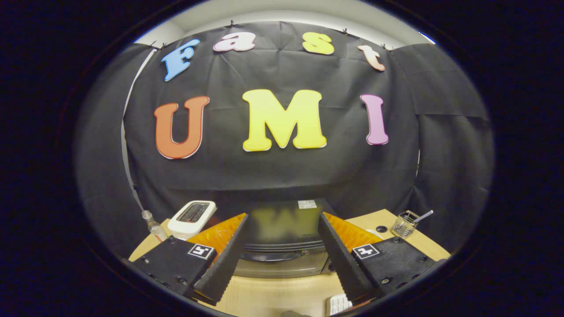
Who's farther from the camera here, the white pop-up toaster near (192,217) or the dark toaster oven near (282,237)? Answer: white pop-up toaster
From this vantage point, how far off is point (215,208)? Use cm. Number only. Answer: 42.3
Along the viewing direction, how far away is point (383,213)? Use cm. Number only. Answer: 53.3
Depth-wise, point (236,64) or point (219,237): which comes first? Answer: point (219,237)
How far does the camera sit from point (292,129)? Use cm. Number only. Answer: 57.1
